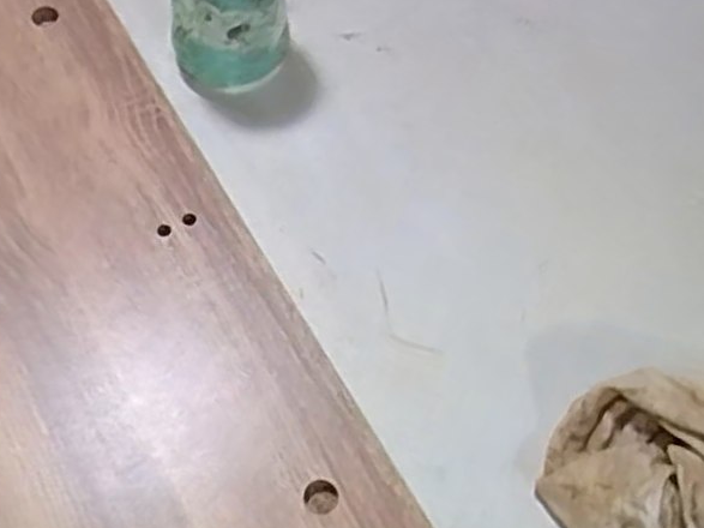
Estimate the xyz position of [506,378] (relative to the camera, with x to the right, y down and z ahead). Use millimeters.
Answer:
(93, 71, 522)

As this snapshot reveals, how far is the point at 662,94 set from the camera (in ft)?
2.123

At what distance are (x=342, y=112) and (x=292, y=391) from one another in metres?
0.252

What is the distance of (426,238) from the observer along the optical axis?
1.877 feet

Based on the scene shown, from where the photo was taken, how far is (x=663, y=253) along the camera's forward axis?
0.590m

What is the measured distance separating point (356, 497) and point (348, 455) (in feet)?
0.072

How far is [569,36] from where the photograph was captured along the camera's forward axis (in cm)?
67.0

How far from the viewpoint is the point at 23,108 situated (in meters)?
0.515

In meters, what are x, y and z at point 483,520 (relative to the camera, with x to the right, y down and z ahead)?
(0.074, 0.147, 0.481)

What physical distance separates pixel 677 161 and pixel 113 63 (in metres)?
0.388

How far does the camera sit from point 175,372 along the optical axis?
0.442m

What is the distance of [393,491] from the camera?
1.387ft

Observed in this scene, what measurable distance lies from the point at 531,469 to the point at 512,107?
26.8 cm

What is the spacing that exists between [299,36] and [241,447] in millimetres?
349

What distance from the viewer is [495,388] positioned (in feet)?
1.703

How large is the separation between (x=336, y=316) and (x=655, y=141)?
266mm

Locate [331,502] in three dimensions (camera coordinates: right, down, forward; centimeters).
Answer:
(-1.1, 12.2, 42.5)

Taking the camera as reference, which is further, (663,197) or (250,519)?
(663,197)

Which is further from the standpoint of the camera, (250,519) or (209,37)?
(209,37)

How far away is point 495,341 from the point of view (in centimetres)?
53.4
